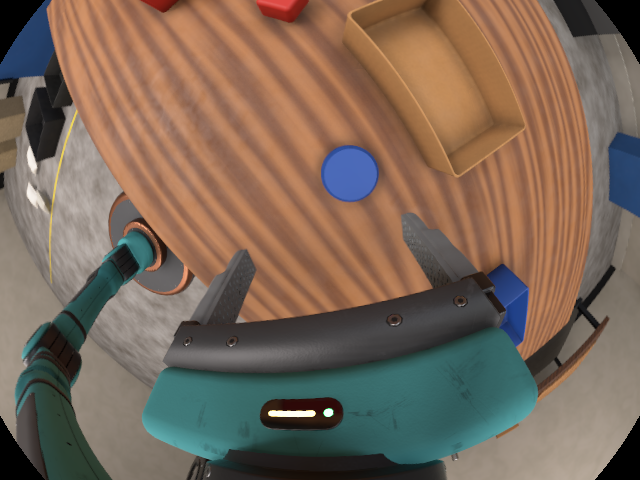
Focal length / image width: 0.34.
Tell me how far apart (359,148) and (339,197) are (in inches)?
3.21

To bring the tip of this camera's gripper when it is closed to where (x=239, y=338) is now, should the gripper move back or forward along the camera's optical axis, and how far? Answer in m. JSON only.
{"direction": "back", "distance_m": 0.090}

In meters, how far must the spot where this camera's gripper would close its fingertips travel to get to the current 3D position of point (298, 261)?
0.27

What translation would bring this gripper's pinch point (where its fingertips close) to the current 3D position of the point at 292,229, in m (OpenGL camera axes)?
(-0.051, 0.021, -0.232)

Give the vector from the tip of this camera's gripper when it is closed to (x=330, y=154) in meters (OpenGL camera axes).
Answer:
(0.013, 0.129, -0.156)

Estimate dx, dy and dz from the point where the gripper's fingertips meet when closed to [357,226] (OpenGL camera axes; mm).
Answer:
(63, 26, -229)

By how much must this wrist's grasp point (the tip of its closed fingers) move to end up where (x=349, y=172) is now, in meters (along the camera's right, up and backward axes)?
(0.041, 0.104, -0.164)

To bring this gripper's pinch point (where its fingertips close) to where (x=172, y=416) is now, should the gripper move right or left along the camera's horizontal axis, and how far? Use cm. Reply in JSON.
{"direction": "left", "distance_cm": 4.4}

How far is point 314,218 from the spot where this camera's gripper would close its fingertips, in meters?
0.23

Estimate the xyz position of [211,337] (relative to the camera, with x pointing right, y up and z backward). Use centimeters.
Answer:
(-3.8, -3.4, -6.5)

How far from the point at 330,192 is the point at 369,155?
0.08 m

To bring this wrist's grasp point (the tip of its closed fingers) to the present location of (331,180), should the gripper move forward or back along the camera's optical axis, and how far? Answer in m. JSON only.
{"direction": "forward", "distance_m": 0.170}

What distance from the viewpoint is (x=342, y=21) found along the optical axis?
0.22 m

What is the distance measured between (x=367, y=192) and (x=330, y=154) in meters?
0.08

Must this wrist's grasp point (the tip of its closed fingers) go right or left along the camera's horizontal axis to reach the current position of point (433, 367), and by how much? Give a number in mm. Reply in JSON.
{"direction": "right", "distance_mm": 23}

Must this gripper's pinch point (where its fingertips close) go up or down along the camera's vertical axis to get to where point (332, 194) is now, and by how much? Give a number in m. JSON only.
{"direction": "up", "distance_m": 0.073}

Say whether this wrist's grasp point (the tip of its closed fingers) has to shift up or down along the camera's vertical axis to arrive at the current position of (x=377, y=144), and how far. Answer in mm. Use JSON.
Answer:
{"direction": "up", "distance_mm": 154}

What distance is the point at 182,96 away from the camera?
27.2cm

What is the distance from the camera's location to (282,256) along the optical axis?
409 millimetres

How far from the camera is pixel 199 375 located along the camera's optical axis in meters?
0.05
